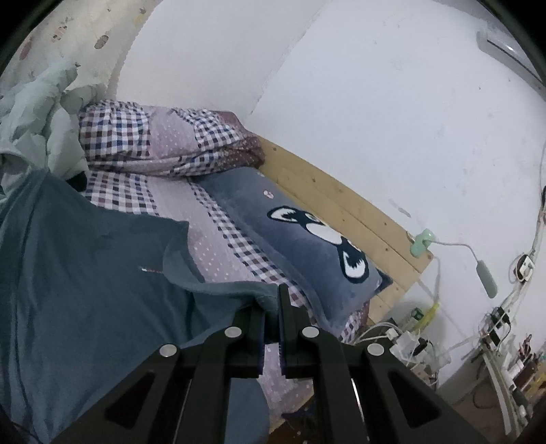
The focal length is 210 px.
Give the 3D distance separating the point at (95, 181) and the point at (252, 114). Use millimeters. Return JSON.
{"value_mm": 1249}

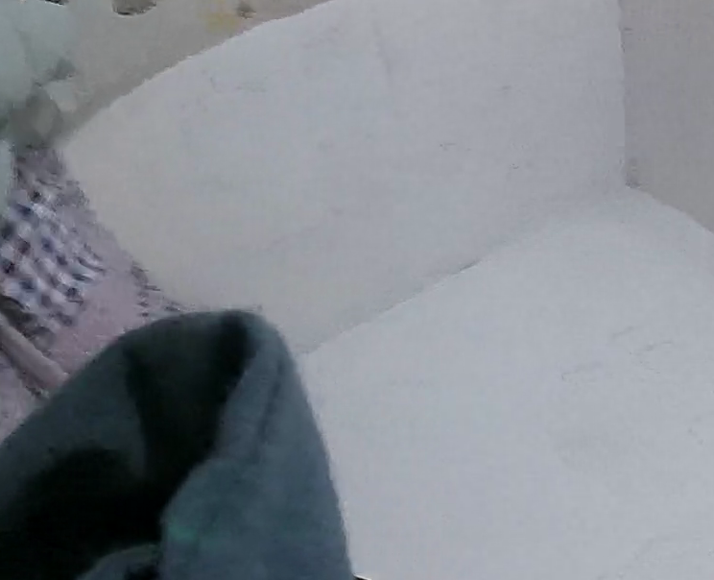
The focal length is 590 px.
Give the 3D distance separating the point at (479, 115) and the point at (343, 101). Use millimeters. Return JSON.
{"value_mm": 520}

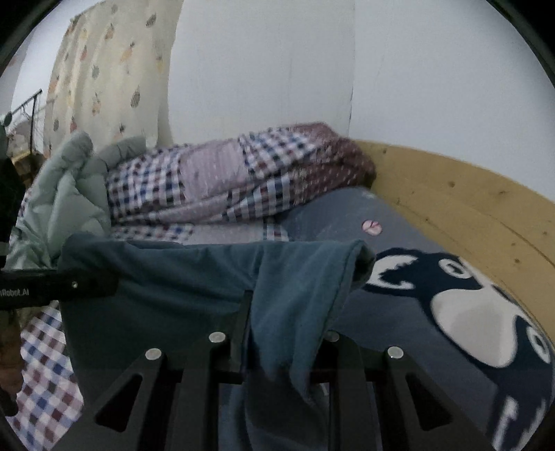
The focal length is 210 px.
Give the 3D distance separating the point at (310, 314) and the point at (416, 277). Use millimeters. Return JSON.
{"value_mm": 297}

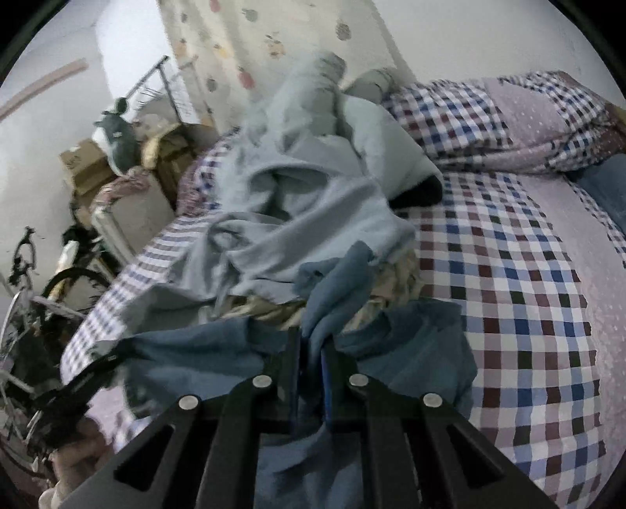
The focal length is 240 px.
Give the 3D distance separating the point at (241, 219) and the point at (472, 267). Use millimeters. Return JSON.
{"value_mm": 372}

